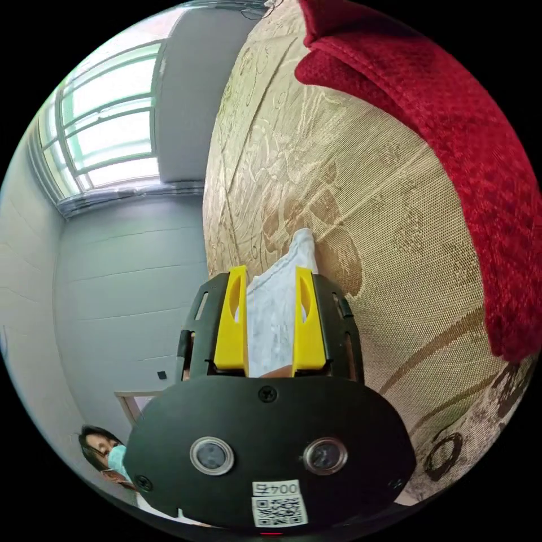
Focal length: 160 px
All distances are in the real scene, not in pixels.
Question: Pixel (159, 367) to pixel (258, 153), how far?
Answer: about 295.8 centimeters

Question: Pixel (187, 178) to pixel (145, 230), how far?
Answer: about 119.5 centimeters

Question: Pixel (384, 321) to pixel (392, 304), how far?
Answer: about 2.0 centimeters

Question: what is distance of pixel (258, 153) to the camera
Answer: about 31.9 centimeters

